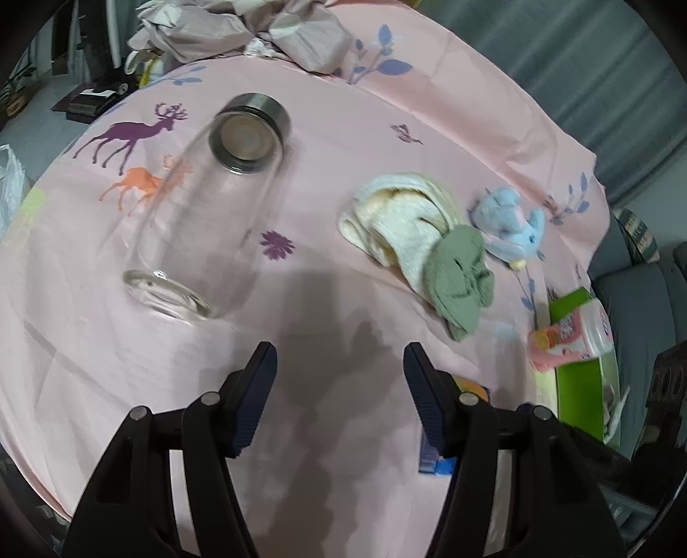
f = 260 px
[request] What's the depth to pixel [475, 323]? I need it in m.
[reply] 0.193 metres
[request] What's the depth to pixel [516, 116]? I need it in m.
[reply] 0.393 metres
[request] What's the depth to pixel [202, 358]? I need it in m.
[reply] 0.131 metres
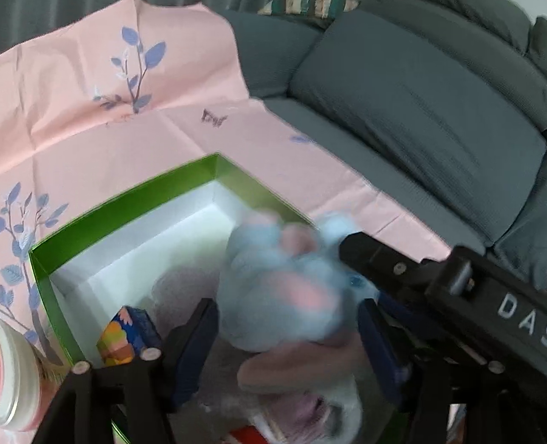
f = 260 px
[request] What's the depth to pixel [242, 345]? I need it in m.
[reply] 0.124 metres
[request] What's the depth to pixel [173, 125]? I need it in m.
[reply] 0.400 metres
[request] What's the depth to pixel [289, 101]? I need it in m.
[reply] 0.646 metres
